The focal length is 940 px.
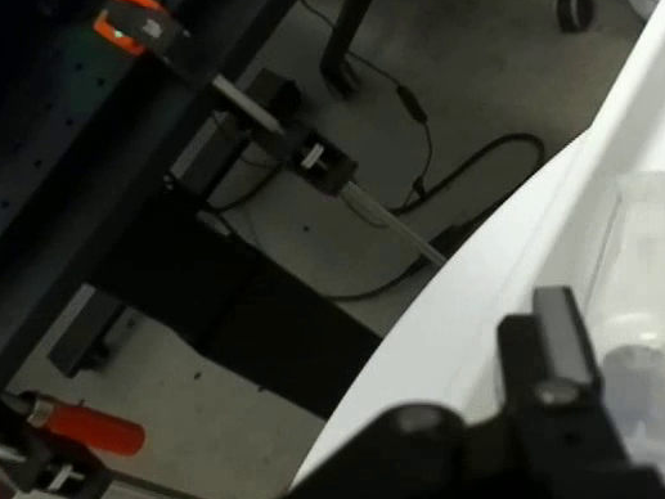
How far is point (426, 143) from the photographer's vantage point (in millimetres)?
1548

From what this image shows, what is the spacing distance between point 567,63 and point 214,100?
43.47 inches

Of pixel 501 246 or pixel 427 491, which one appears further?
pixel 501 246

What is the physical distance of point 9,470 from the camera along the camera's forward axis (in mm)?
474

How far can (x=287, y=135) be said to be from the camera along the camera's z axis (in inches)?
19.15

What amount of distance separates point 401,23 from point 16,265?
4.315 ft

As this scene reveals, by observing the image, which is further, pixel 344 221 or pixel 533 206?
pixel 344 221

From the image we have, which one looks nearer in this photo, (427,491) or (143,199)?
(427,491)

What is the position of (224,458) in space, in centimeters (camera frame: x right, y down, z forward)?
(-16.4, 32.7, 150.8)

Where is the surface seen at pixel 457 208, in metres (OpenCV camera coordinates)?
(0.196, -0.064, 1.462)

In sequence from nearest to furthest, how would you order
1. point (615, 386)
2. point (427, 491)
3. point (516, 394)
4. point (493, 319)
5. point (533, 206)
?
point (427, 491) → point (516, 394) → point (615, 386) → point (493, 319) → point (533, 206)

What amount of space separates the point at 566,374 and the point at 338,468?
0.133ft

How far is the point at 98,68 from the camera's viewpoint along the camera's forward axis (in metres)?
0.49

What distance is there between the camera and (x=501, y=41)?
155.1cm

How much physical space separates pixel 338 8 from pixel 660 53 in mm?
1421

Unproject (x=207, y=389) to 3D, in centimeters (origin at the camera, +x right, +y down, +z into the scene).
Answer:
(-19.9, 22.9, 158.7)

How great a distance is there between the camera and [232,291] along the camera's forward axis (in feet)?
2.13

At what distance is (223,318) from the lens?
2.144 feet

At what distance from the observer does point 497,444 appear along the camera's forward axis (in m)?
0.12

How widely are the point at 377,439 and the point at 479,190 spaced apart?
135.9 cm

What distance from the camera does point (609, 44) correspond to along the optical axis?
143.6 centimetres

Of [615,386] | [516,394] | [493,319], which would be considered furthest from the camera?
[493,319]

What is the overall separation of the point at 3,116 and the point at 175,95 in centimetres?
10.6
